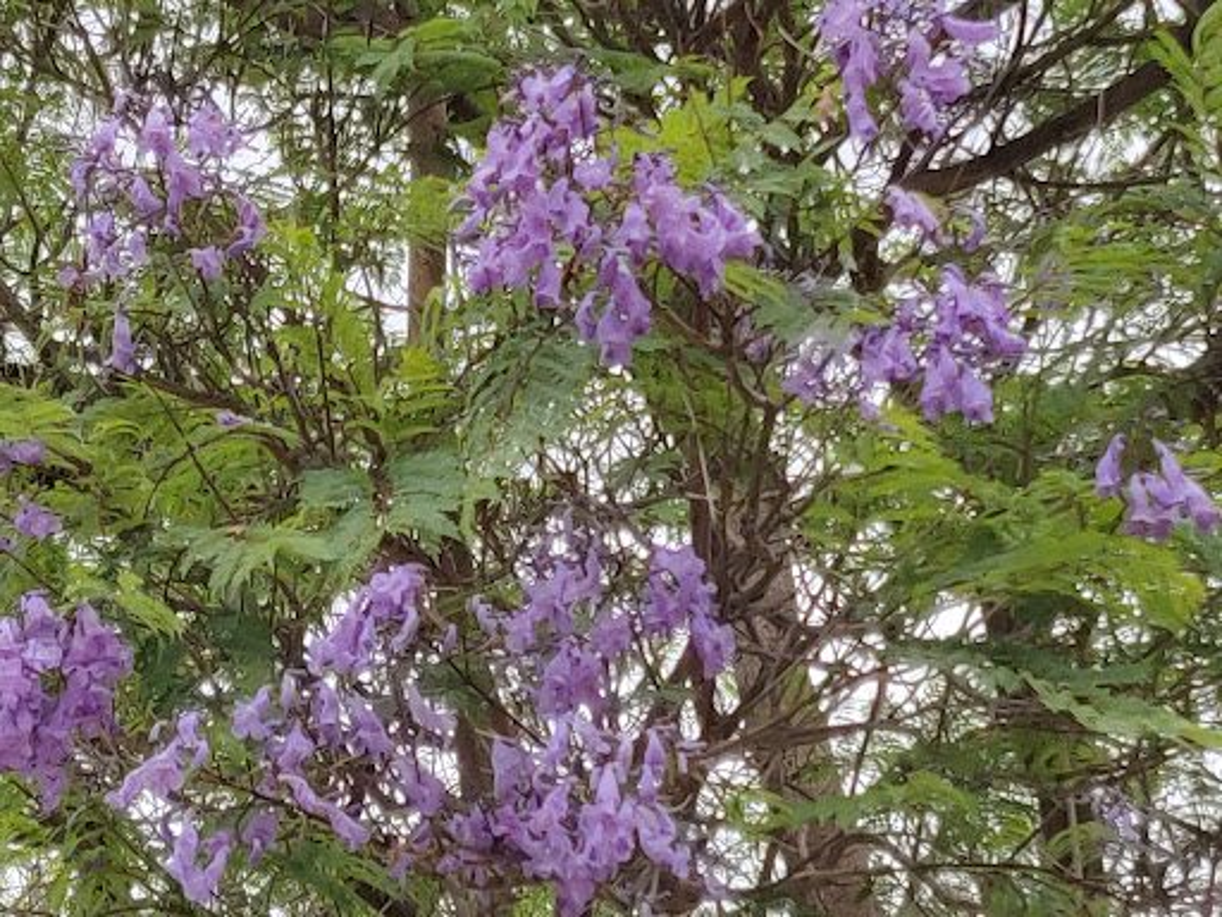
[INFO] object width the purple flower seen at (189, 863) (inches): 1.3
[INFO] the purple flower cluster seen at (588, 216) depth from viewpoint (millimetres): 1196
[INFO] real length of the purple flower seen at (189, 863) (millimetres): 50
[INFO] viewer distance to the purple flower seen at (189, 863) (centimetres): 126.5
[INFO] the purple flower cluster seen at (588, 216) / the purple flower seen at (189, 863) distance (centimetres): 41.6
